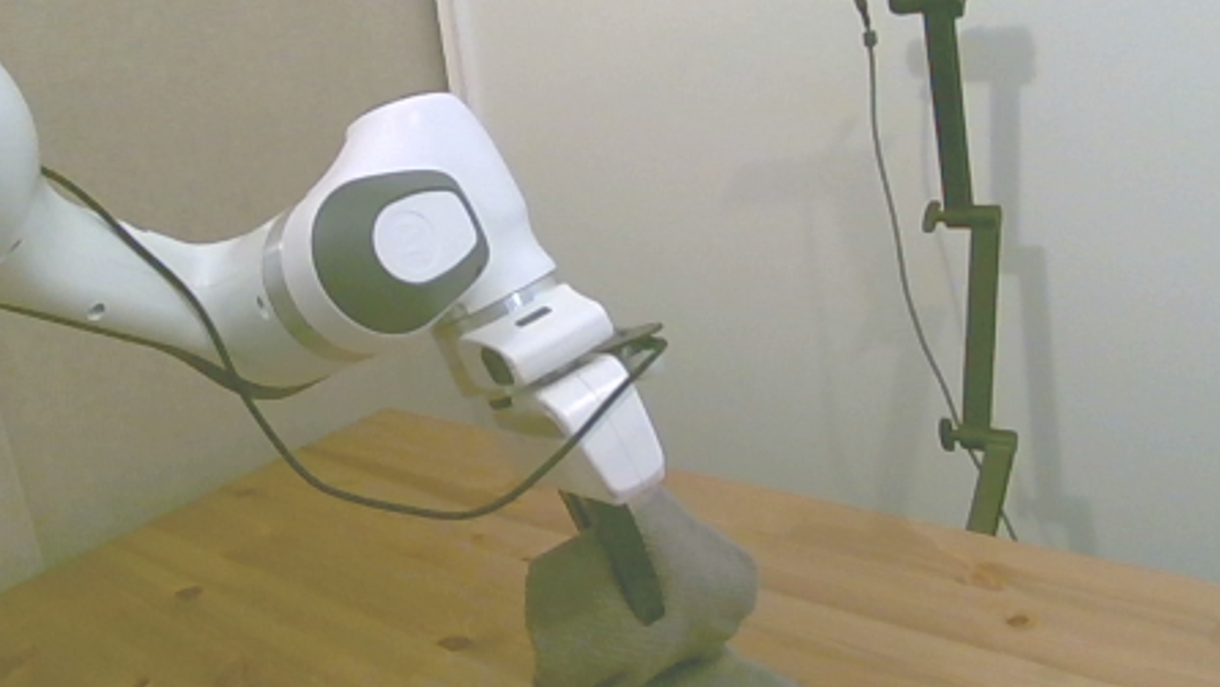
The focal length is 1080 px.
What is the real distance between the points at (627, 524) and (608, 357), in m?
0.127
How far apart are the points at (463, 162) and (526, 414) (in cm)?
16.1
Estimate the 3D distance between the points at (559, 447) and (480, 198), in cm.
15.2
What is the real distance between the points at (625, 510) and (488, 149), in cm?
23.4
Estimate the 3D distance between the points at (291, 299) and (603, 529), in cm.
23.7
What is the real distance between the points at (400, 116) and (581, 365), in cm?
17.6
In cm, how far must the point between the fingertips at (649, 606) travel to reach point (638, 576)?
2.9
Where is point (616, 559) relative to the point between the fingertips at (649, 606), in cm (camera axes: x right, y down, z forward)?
-2.2, -3.5, -2.2
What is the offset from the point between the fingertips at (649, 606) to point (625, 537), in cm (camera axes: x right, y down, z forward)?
-1.7, -4.8, -2.1
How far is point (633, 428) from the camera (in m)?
0.582
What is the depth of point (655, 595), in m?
0.673
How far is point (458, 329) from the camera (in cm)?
63.1
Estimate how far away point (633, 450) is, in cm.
57.9
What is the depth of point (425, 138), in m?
0.614
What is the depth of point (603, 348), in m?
0.601
